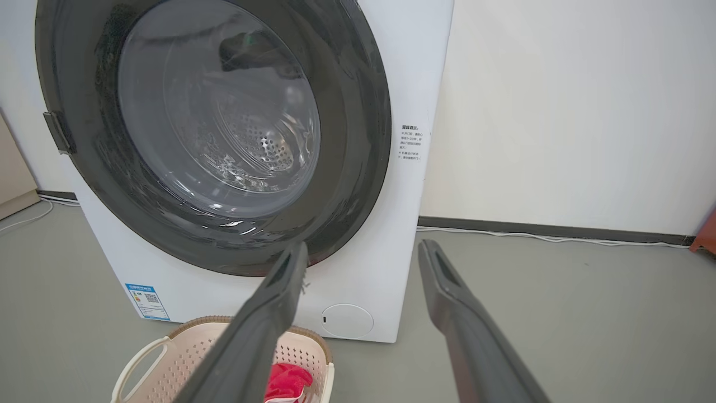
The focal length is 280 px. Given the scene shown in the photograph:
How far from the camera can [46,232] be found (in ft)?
3.157

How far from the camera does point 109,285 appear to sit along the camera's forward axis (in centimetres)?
75.5

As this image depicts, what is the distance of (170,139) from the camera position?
1.438 feet

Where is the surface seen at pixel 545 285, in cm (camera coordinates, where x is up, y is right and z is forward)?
(-23.3, 51.9, 74.2)

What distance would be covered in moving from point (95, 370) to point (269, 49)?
29.06 inches

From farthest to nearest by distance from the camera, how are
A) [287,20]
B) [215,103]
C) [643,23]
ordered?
[643,23], [215,103], [287,20]

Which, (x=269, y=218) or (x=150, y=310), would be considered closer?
(x=269, y=218)

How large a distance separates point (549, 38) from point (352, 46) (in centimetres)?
63.6

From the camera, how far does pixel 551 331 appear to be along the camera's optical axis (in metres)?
0.625

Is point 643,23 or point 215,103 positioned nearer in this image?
point 215,103

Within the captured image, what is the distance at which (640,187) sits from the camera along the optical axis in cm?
81.4

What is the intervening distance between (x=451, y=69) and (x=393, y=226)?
50.2 cm

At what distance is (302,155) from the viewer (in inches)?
16.15

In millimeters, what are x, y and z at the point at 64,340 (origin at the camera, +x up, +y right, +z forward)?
(-329, -689, 610)

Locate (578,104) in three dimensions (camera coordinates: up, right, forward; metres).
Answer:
(0.258, 0.593, 0.716)

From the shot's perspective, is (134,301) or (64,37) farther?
(134,301)

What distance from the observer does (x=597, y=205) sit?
0.863 m

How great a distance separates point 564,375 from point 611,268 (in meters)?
0.445

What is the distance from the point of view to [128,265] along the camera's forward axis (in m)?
0.552

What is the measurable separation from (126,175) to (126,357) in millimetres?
433

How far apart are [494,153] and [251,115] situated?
698 mm

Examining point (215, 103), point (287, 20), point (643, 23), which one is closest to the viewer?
point (287, 20)

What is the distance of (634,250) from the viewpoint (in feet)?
2.801
